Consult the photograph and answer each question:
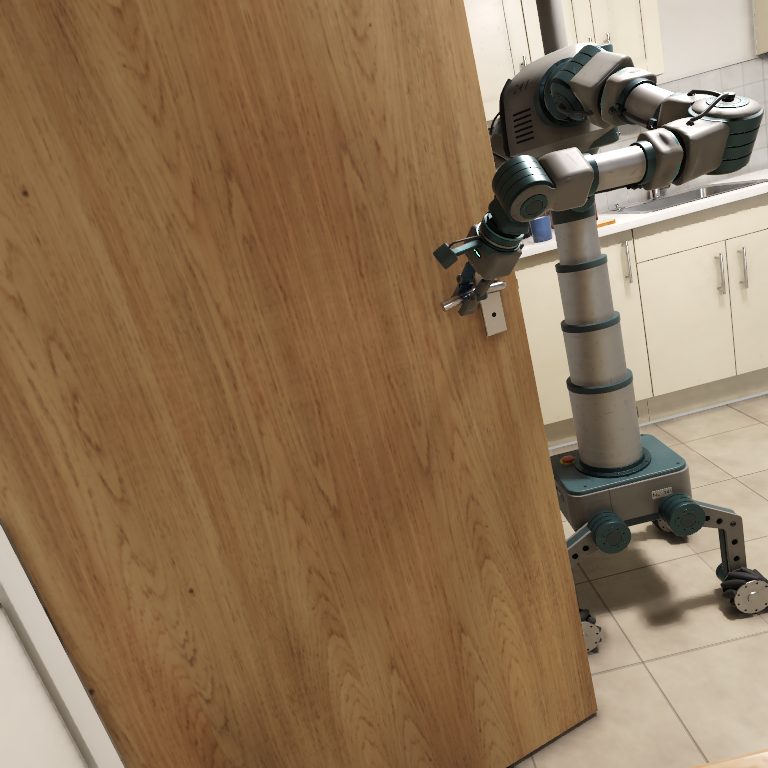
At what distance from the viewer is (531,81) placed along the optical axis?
3.971 feet

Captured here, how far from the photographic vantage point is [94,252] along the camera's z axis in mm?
775

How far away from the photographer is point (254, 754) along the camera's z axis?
1.003 meters

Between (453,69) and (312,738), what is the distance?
3.861 ft

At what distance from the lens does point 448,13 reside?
0.889m

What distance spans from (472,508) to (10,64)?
0.962m

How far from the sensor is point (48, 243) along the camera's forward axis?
2.475ft

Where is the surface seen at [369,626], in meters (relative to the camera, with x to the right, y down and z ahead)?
(-0.026, 0.441, 1.040)

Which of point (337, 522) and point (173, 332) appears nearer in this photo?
point (173, 332)

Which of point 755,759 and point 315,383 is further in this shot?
point 315,383

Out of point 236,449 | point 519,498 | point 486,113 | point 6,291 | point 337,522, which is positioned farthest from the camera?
point 486,113

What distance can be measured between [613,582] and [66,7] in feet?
5.875

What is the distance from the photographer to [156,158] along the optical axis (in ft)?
2.563

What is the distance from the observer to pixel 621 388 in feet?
4.651

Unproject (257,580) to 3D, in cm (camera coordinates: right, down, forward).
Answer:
(-20.9, 32.5, 94.6)

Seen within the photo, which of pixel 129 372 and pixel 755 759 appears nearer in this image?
pixel 755 759

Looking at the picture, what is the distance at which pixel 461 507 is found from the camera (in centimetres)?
106.5

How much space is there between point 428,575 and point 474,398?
0.342 metres

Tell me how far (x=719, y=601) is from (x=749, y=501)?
0.511m

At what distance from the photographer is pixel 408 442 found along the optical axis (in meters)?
1.000

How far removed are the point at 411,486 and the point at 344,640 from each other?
0.994 feet

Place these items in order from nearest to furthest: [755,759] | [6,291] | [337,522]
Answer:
[755,759] < [6,291] < [337,522]

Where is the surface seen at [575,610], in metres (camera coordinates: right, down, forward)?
(0.408, 0.482, 1.217)
